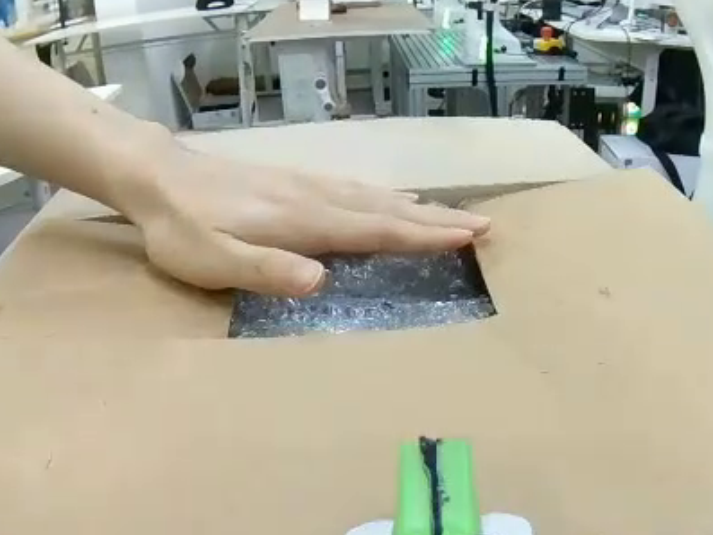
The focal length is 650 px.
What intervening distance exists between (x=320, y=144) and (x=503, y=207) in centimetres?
14.7

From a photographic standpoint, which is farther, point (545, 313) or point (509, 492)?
point (545, 313)

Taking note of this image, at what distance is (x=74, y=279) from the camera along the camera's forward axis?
0.916 feet

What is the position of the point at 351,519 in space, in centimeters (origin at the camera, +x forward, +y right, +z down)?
(14.8, -0.2, 6.1)

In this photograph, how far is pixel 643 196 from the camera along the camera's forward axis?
1.056 ft

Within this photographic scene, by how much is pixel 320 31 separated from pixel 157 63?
2.062 meters

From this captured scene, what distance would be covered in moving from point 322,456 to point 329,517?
23 millimetres

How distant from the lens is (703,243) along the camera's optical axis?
0.890 ft

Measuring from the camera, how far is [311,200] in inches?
10.92

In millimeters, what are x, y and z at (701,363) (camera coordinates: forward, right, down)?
(192, 113, 31)

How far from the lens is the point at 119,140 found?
0.290 metres

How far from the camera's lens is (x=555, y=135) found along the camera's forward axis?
43.3 cm

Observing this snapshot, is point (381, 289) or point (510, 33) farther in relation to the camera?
point (510, 33)

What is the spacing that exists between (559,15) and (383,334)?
8.127 ft

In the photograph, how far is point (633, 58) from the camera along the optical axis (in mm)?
2047

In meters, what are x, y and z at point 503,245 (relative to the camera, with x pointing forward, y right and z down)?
(0.281, 0.065, -0.010)

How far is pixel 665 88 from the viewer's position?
220.9 cm

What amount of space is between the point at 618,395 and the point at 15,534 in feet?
0.586

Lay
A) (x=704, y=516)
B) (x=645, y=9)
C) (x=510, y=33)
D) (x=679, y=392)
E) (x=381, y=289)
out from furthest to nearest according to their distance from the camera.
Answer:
(x=510, y=33), (x=645, y=9), (x=381, y=289), (x=679, y=392), (x=704, y=516)

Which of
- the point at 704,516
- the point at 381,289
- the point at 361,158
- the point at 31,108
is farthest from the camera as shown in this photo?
the point at 361,158

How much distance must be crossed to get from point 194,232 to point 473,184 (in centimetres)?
16.0

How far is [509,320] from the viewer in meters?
0.227

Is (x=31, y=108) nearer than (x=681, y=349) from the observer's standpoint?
No
